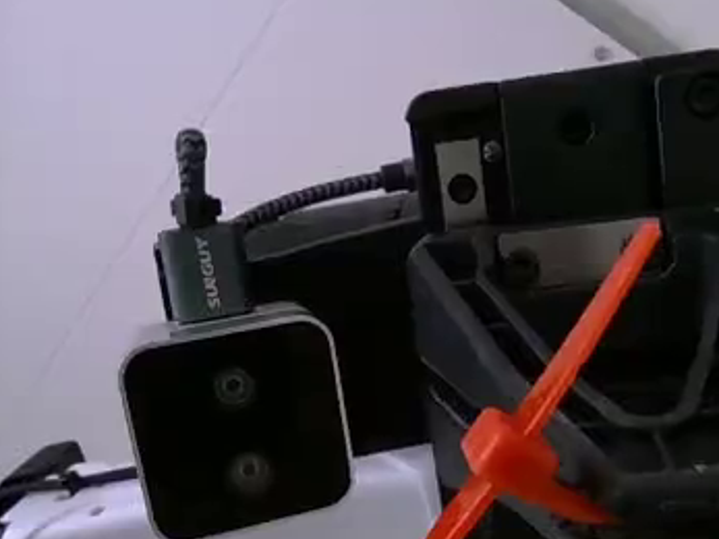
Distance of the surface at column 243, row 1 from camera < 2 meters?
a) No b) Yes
b
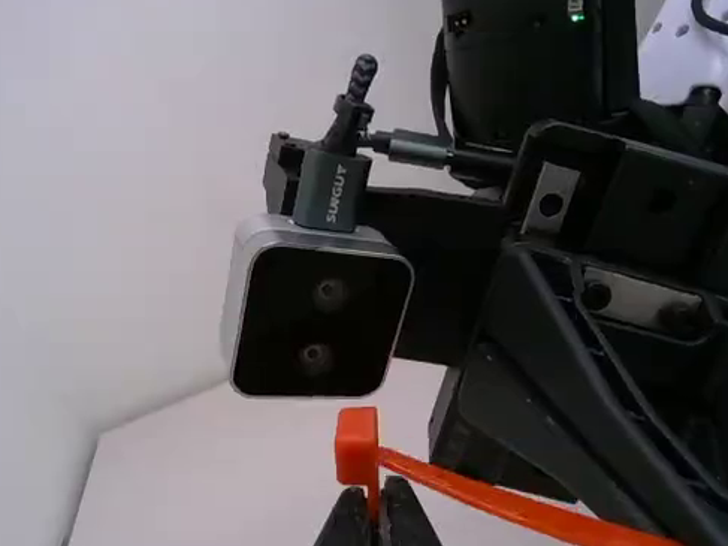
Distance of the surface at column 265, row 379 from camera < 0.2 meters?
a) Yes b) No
a
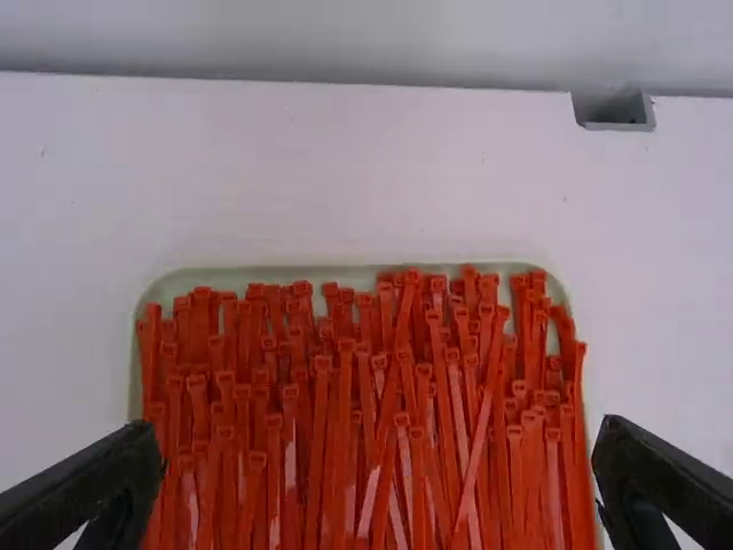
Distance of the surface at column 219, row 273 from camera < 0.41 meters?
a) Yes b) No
a
